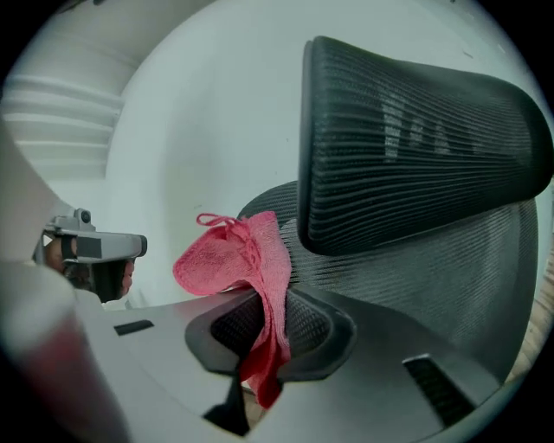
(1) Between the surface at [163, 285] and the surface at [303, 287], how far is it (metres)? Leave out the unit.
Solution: 0.462
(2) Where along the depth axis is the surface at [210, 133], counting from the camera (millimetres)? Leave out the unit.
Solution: 240
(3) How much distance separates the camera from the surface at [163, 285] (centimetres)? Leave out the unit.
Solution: 30.8
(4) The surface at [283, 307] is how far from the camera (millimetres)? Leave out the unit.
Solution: 90
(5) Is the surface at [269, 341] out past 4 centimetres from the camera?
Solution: Yep.
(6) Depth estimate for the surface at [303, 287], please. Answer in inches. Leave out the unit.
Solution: 3.5
